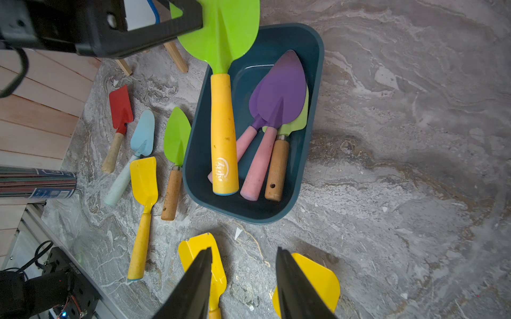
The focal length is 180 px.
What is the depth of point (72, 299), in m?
0.36
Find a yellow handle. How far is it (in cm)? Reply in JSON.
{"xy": [224, 160], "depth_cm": 15.7}
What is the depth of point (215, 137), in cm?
15.8
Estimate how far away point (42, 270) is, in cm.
41.4
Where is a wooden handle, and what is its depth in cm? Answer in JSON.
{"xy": [176, 174], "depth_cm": 32.1}
